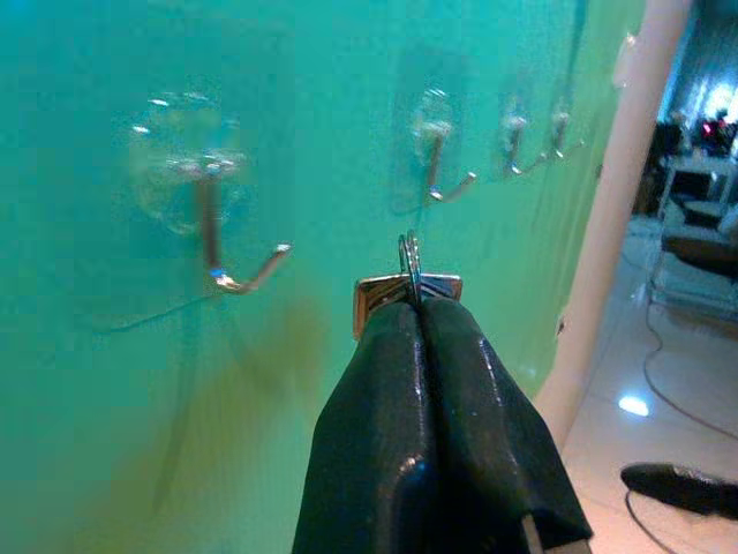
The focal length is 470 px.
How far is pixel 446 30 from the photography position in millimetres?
166

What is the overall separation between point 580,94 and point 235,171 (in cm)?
33.4

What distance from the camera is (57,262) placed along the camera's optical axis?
8.3 centimetres

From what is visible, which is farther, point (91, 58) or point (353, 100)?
point (353, 100)

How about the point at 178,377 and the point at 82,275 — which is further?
the point at 178,377

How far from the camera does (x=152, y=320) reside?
10.1 centimetres

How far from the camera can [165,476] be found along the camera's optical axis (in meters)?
0.115

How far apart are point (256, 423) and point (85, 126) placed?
9.0cm

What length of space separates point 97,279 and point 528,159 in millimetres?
256

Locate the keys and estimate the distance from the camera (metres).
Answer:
[411, 282], 0.112 metres

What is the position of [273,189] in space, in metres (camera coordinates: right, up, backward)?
(-0.025, 0.022, -0.117)

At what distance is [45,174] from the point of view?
3.04 inches

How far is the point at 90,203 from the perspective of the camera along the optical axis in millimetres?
84

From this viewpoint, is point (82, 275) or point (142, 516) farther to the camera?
point (142, 516)

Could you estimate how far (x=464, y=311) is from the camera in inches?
3.43

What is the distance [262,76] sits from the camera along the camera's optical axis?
10.6 centimetres

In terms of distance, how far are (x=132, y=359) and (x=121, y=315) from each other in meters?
0.011

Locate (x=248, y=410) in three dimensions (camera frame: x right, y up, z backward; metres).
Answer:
(-0.035, -0.038, -0.132)
